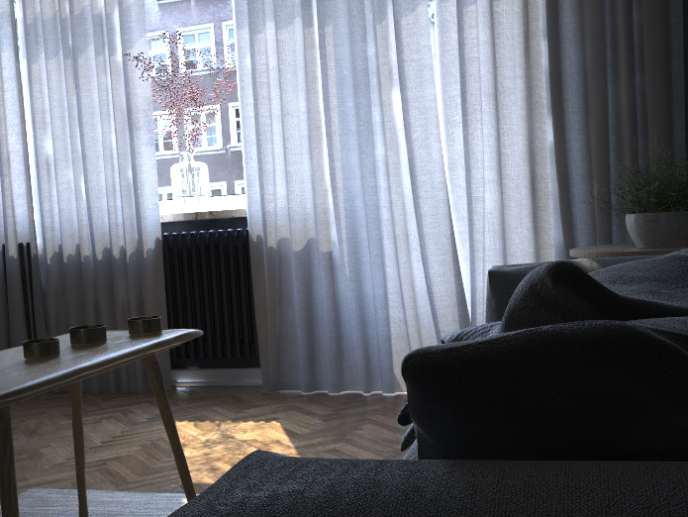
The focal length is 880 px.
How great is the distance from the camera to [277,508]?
520 mm

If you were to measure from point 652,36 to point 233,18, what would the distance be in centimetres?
196

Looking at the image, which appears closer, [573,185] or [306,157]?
[573,185]

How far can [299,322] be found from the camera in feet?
12.6

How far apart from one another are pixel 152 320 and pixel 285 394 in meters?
2.11

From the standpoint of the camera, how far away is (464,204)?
368 cm

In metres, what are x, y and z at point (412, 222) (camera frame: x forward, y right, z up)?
(3.72, 0.29, 0.15)

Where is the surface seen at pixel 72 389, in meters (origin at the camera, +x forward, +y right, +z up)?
(1.86, -0.58, -0.28)

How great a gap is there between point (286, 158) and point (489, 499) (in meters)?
3.38

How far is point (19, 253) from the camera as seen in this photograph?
4.27m

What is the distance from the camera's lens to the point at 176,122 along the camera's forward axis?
174 inches

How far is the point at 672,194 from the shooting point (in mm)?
2685

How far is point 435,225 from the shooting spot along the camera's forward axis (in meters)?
3.65

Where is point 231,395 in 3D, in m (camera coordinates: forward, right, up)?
(3.91, -0.51, -0.62)

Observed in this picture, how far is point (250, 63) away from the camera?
151 inches

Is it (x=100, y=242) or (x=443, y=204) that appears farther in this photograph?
(x=100, y=242)

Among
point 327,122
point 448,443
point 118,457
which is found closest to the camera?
point 448,443

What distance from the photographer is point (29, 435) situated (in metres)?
3.35

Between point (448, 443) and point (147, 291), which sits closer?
point (448, 443)

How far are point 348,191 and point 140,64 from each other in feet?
3.79

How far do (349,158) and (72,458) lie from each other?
167 cm

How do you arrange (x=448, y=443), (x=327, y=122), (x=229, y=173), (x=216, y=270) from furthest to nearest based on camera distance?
(x=229, y=173) → (x=216, y=270) → (x=327, y=122) → (x=448, y=443)

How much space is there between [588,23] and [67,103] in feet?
7.64
